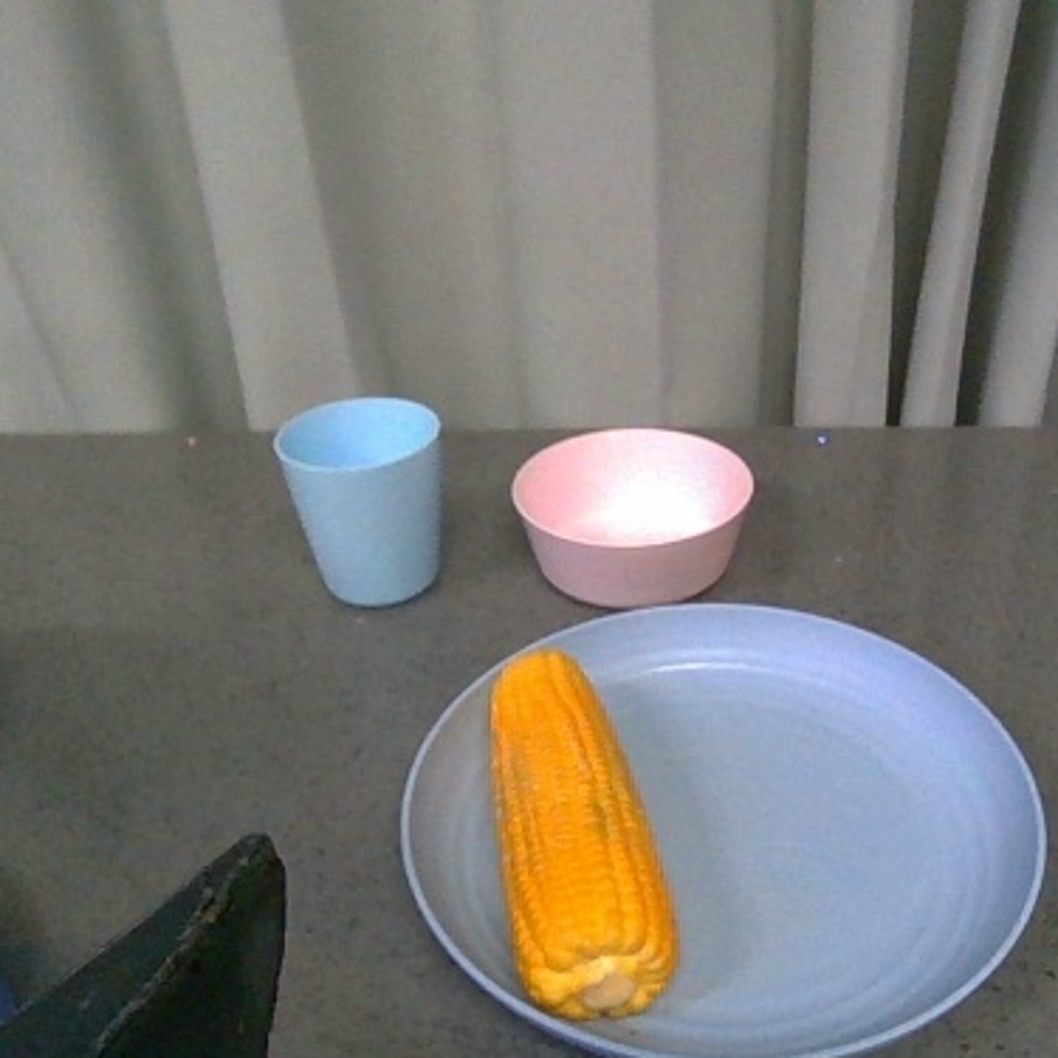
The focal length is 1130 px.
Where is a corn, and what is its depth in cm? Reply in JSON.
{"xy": [591, 918], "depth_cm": 33.2}
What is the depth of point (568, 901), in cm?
33.8
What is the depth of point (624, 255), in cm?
64.2
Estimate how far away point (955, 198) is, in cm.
62.7
